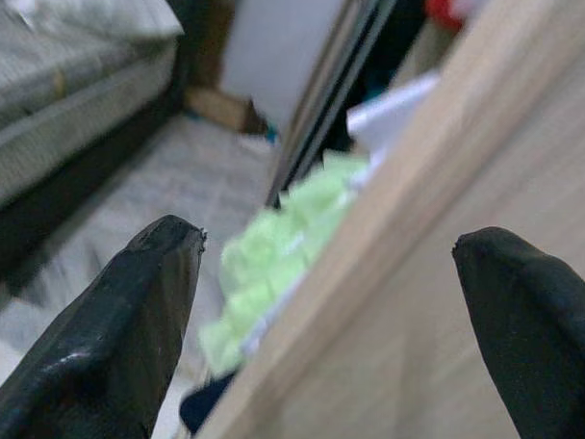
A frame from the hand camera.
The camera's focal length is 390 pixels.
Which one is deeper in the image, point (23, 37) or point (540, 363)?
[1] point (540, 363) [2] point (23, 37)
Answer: 2
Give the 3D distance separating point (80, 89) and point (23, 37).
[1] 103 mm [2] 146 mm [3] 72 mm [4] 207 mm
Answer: 2
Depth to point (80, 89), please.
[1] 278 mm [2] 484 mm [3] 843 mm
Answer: 3
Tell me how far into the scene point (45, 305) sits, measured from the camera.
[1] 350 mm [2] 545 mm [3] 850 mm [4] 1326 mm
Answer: 3
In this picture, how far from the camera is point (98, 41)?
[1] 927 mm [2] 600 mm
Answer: 1
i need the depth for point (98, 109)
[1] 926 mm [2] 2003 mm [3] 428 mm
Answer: 1
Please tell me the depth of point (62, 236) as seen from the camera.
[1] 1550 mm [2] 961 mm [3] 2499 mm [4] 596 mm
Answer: 2
